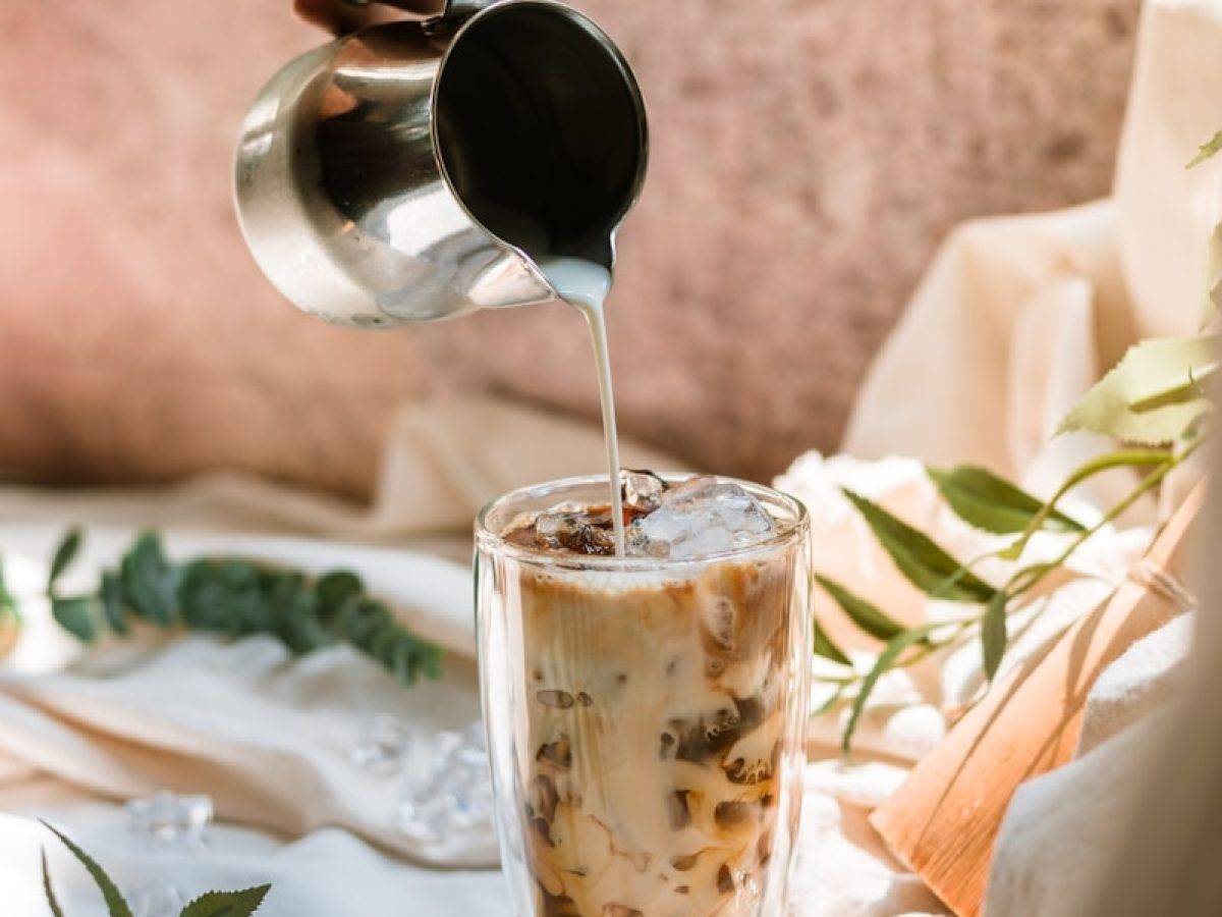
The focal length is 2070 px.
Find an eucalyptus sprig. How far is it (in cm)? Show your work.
Pixel: (237, 605)
Edge pixels: (50, 573), (439, 649)
Size in the image = sqrt((439 - 50)^2 + (649 - 573)^2) = 396 px
Physical size: about 13.5 cm
Distance = focal length * physical size / size in the image = 2070 * 13.5 / 396 = 70.6 cm
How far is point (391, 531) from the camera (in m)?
0.882
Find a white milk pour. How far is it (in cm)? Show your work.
Pixel: (591, 305)
Edge pixels: (575, 258), (622, 554)
Size in the image = sqrt((622 - 575)^2 + (554 - 258)^2) = 300 px
Physical size: about 7.3 cm
Distance = focal length * physical size / size in the image = 2070 * 7.3 / 300 = 50.4 cm
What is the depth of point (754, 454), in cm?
86.0
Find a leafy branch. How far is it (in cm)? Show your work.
Pixel: (1006, 508)
Edge pixels: (819, 710), (1215, 351)
Size in the image = sqrt((1215 - 819)^2 + (710 - 351)^2) = 535 px
Physical size: about 14.4 cm
Distance = focal length * physical size / size in the image = 2070 * 14.4 / 535 = 55.7 cm
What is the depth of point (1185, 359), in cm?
52.3
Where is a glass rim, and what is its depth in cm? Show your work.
Pixel: (640, 560)
Edge pixels: (476, 531), (808, 526)
Size in the image = sqrt((808 - 476)^2 + (531 - 526)^2) = 332 px
Physical size: about 7.8 cm
Distance = focal length * physical size / size in the image = 2070 * 7.8 / 332 = 48.6 cm
